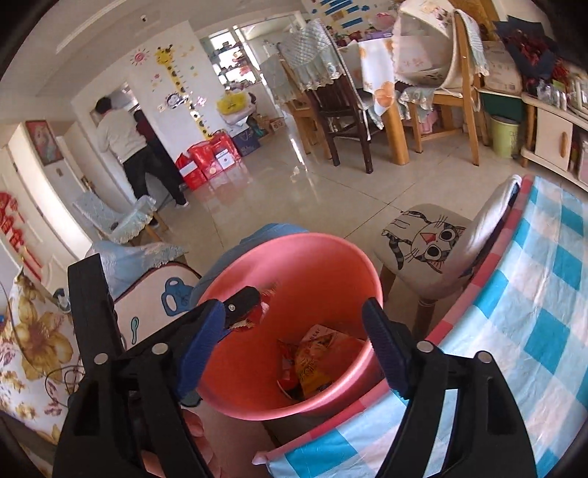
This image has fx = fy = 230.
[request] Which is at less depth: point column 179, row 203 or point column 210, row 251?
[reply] point column 210, row 251
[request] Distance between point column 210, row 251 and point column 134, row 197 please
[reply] roughly 2.00 m
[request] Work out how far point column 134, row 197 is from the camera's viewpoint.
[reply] roughly 2.43 m
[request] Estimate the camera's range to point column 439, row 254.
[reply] roughly 0.43 m
